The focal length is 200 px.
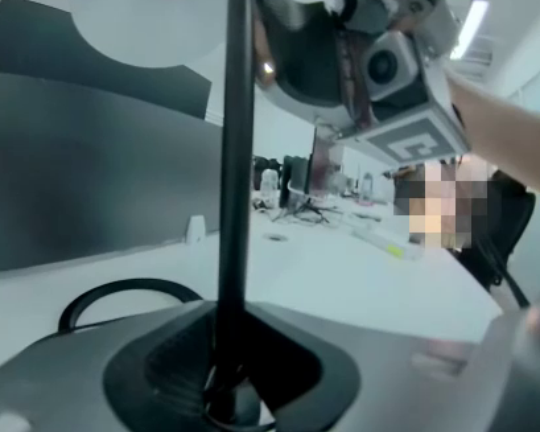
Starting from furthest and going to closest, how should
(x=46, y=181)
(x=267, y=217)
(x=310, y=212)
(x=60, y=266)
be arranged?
1. (x=310, y=212)
2. (x=267, y=217)
3. (x=60, y=266)
4. (x=46, y=181)

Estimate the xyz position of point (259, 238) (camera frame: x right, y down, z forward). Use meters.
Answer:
(-0.026, 0.057, 0.504)

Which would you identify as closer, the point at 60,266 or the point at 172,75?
the point at 60,266

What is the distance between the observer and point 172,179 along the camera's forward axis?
0.332 metres

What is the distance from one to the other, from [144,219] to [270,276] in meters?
0.238

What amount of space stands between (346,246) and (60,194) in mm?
621

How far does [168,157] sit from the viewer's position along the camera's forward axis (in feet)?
1.027

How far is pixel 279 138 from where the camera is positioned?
4608 mm

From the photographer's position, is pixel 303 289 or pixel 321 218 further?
pixel 321 218

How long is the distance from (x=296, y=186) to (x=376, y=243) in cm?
40.7

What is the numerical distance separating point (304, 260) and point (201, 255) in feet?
0.677

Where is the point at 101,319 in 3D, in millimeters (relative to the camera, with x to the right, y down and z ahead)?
(-170, 113, 147)

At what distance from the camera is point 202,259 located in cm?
33.8

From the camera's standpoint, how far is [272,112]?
4.619 m

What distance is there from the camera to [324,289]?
30.9 cm

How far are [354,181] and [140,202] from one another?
129.61 inches

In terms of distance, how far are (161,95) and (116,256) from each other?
45.0 cm

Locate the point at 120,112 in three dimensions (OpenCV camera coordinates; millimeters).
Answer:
(-213, -156, 219)

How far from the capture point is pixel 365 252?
0.509m

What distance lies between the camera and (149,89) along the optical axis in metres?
0.404

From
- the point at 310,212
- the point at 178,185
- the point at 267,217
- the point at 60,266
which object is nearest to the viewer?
the point at 60,266

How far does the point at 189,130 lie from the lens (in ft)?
1.114

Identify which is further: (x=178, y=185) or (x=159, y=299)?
(x=178, y=185)
